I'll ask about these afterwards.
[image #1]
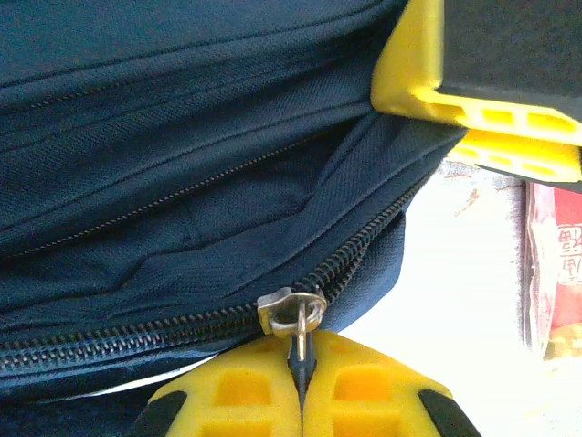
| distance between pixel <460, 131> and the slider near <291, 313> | 71 mm |
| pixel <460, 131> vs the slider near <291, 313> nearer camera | The slider near <291, 313> |
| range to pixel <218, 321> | 79 mm |
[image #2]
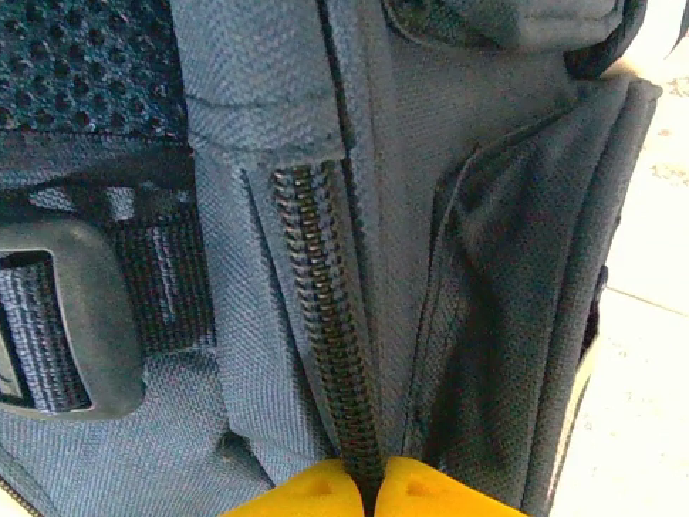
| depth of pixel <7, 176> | 82 mm |
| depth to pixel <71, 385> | 87 mm |
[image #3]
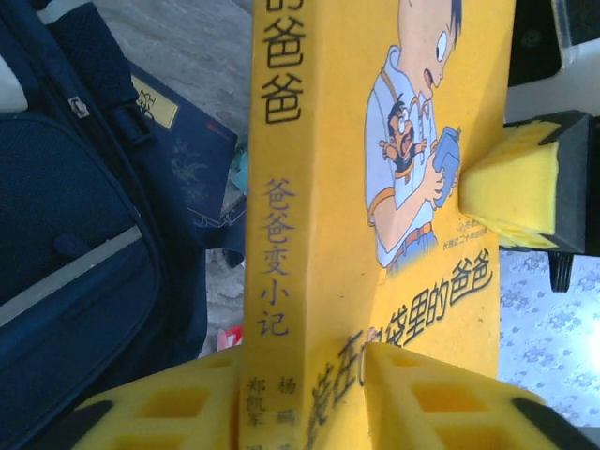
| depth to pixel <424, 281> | 120 mm |
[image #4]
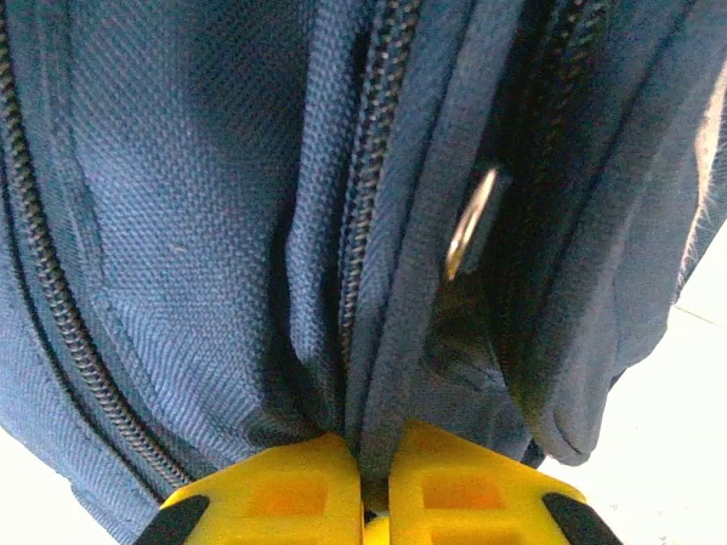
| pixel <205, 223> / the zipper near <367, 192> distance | 23 mm |
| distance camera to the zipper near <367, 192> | 60 mm |
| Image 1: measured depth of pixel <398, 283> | 191 mm |
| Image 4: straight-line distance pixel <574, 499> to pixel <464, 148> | 47 mm |
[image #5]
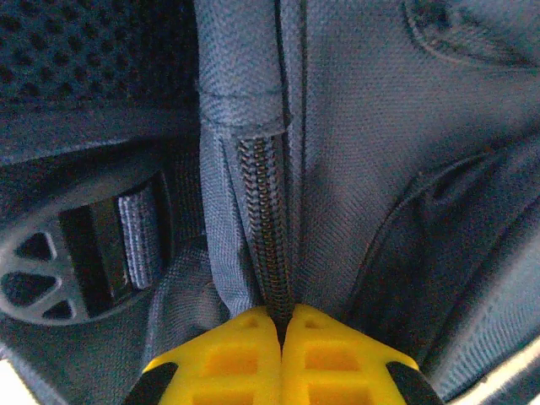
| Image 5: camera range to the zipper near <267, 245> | 78 mm |
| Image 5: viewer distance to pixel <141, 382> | 57 mm |
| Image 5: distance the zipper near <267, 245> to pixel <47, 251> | 54 mm |
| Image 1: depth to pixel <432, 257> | 197 mm |
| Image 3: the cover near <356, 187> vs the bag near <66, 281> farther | The bag |
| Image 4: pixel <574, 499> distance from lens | 61 mm |
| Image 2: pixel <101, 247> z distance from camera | 82 mm |
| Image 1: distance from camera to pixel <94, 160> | 93 mm |
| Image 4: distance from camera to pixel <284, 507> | 70 mm |
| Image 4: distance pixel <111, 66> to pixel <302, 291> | 38 mm |
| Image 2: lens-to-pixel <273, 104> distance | 70 mm |
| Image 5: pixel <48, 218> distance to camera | 77 mm |
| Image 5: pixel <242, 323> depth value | 79 mm |
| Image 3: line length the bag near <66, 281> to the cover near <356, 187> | 202 mm |
